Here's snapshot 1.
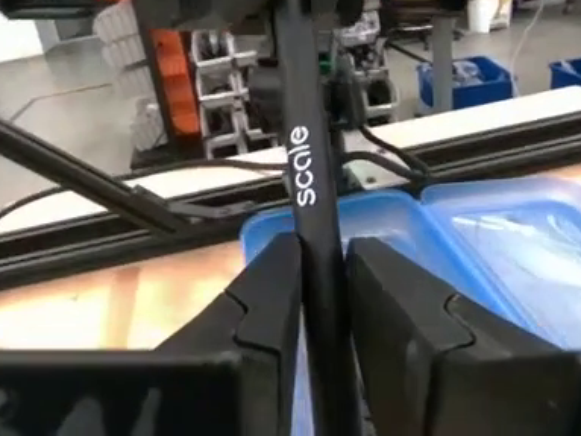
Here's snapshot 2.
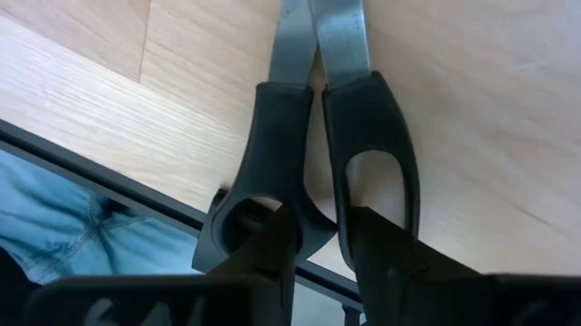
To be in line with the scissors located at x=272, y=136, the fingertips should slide 16 mm left.
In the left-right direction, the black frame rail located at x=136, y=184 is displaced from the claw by 61 mm left.
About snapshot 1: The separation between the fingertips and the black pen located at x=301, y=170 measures 19 mm.
